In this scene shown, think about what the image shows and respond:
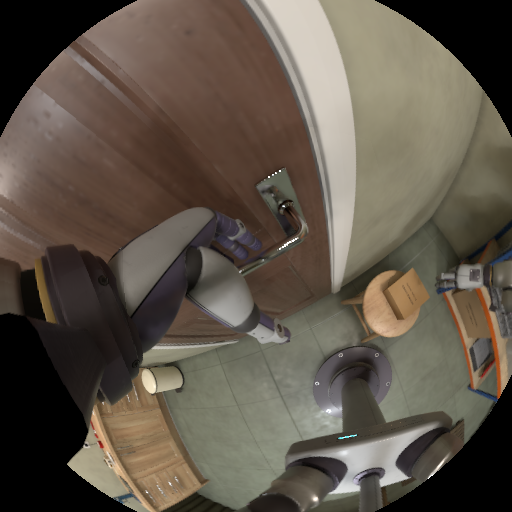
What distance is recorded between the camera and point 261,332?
0.114 m

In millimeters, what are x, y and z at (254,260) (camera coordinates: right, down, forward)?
(-2, 5, 205)

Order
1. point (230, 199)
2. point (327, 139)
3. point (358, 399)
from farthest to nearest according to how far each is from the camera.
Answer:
point (358, 399)
point (230, 199)
point (327, 139)

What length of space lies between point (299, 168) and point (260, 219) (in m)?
0.089

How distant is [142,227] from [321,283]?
69.5 centimetres

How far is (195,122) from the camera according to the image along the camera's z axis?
4.12 inches

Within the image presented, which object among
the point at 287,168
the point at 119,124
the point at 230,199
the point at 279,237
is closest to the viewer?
the point at 119,124

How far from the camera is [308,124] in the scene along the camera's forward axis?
13.5cm

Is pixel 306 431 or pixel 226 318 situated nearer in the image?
pixel 226 318

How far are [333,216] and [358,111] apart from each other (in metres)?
0.185

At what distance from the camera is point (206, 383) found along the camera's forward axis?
118.0cm

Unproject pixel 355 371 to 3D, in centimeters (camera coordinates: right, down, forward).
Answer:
(57.4, 66.7, 70.2)

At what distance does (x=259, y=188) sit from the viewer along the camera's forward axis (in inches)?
7.28

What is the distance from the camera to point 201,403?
1113mm

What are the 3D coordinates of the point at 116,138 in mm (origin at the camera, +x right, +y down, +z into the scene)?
(-119, -100, 85)

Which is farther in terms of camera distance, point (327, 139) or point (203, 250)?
point (327, 139)

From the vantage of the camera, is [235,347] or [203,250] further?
[235,347]

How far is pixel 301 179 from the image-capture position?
0.200 m

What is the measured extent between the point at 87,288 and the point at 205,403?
177.5cm

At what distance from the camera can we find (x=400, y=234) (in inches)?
26.87

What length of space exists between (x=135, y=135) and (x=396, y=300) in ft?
2.564

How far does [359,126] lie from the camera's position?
0.145 m

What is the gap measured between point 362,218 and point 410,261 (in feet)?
3.288
